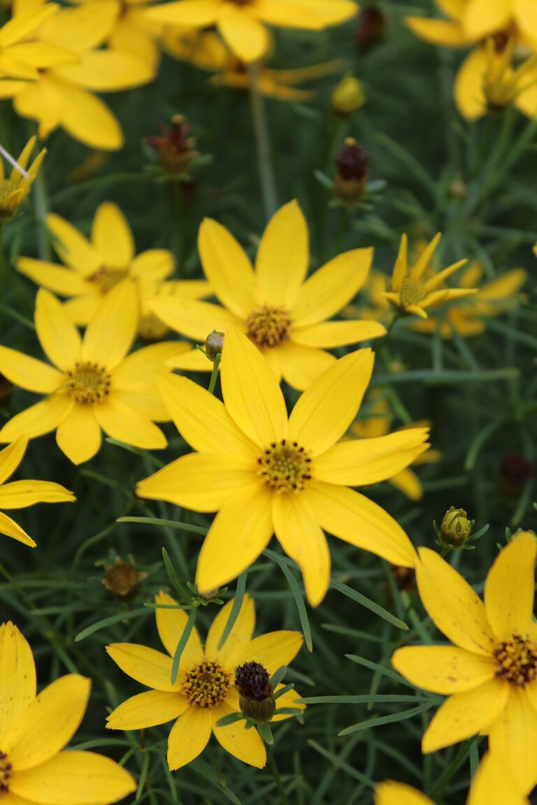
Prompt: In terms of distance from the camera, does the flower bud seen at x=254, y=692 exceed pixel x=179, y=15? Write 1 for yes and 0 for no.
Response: 0

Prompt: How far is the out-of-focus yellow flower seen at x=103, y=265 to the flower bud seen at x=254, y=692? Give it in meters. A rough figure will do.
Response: Approx. 0.12 meters

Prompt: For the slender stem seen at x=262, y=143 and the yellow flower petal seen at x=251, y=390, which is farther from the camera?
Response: The slender stem

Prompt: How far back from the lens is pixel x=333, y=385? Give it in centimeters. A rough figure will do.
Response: Approx. 24 centimeters

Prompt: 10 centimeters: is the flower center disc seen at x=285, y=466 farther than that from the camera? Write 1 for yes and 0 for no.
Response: 1

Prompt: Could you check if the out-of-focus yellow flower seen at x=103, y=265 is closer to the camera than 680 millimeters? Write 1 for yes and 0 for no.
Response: 1

